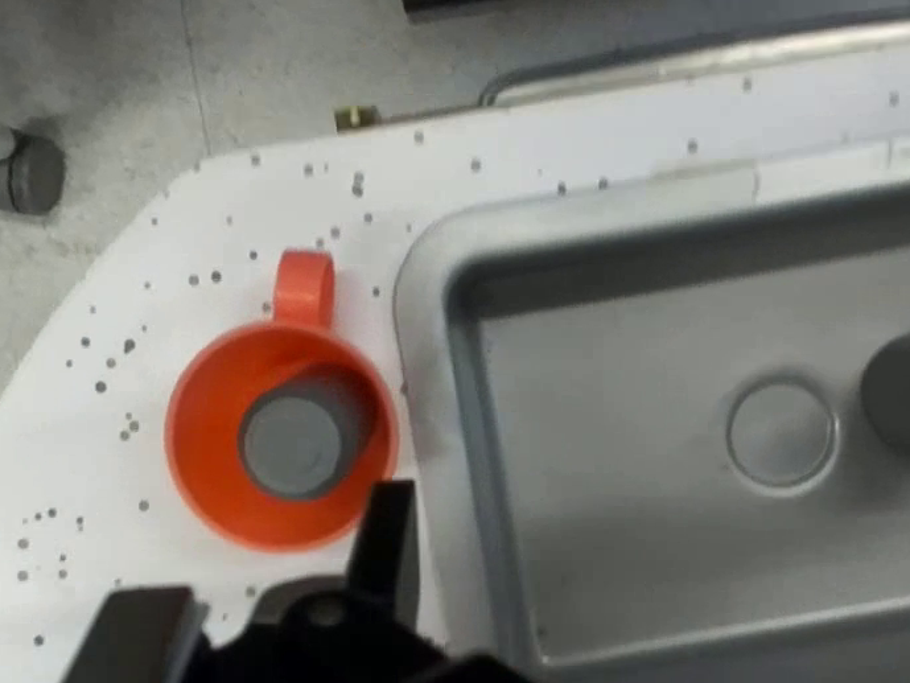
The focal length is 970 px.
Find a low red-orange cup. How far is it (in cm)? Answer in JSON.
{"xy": [214, 488], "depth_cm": 24.5}
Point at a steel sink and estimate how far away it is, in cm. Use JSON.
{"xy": [455, 243], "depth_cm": 27.3}
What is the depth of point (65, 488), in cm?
27.8
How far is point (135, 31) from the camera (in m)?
0.80
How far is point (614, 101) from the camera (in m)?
0.28
